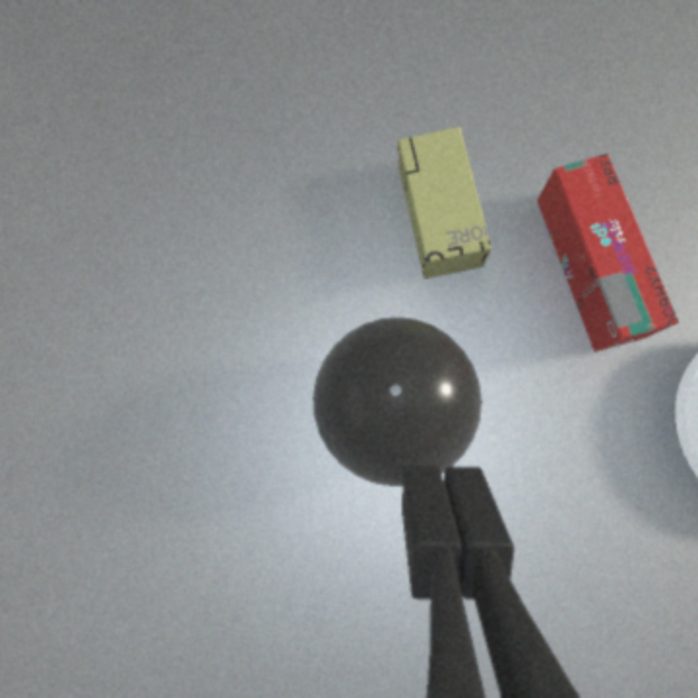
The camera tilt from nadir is 13 deg.
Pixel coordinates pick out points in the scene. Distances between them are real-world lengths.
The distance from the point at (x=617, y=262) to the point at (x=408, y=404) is 11.3 centimetres.
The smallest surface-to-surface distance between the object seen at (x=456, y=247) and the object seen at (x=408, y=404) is 3.1 centimetres.
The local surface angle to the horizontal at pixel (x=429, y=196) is 0 deg.
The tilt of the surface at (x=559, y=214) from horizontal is 90 deg.
